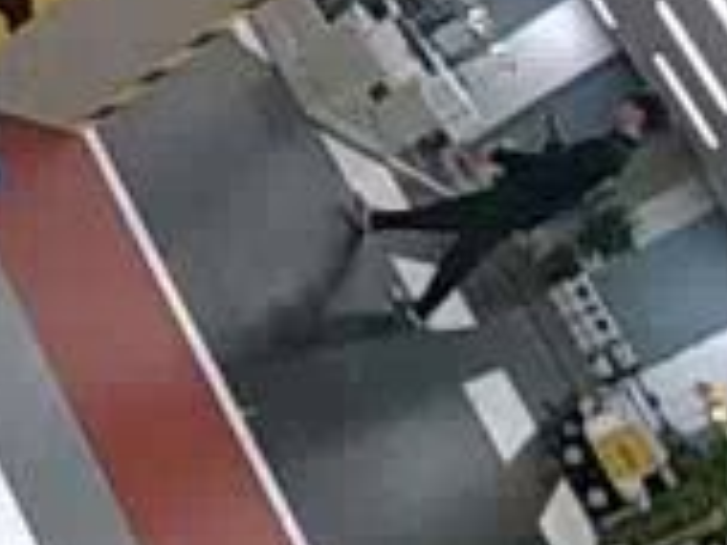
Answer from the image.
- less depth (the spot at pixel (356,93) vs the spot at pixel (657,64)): the spot at pixel (356,93)
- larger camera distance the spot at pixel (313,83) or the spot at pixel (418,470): the spot at pixel (313,83)
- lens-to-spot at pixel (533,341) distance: 11.4 m
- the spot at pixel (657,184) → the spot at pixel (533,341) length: 4.5 m
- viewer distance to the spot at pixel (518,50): 14.9 m
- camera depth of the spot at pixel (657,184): 15.0 m
